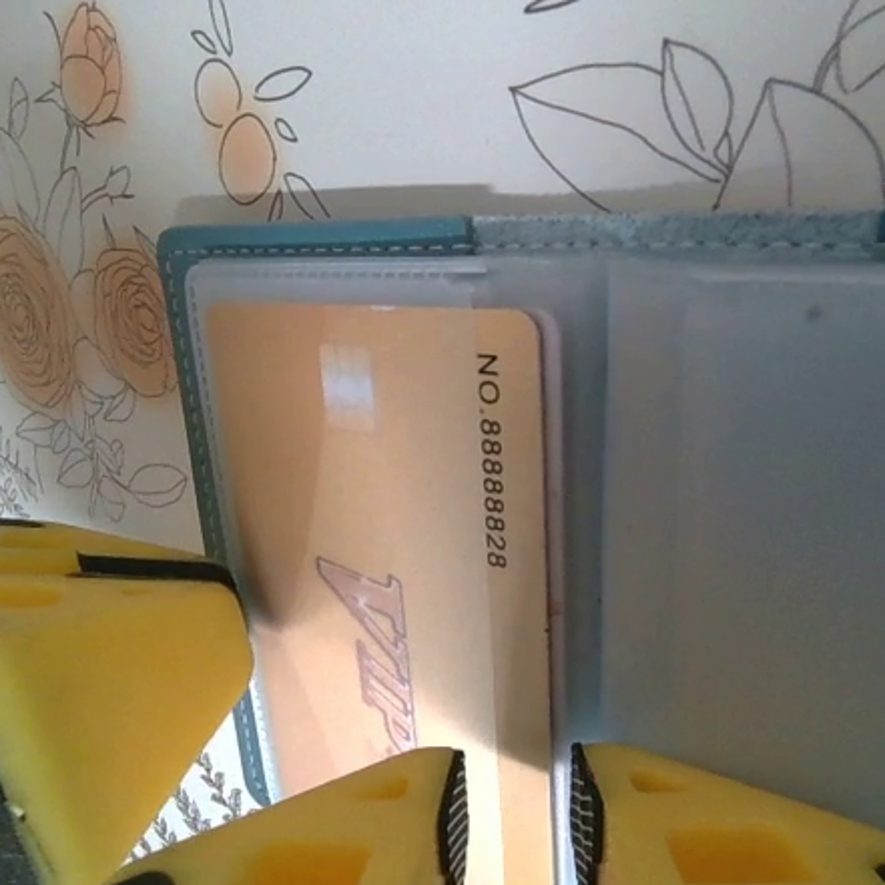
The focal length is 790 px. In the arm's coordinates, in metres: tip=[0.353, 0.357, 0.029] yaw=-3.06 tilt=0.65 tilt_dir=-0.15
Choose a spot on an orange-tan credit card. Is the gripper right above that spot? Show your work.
Orange-tan credit card: at (386, 605)
Where the gripper would land: (531, 768)
Gap right in the image ≈ -0.022 m
Gap up in the image ≈ 0.016 m
Image right, in the arm's axes = (cos(yaw), sin(yaw)) = (cos(-3.06), sin(-3.06)) = (-0.997, -0.082)
Image up, in the arm's axes = (-sin(yaw), cos(yaw)) = (0.082, -0.997)
Move = gap right · image right + gap up · image up = -0.022 · (-0.997, -0.082) + 0.016 · (0.082, -0.997) = (0.023, -0.014) m
New position = tip + move = (0.353, 0.357) + (0.023, -0.014) = (0.376, 0.343) m
Length of the move = √(0.023² + (-0.014)²) = 0.027 m
Lined up (within 0.02 m)? 0.027 ≥ 0.02, so no
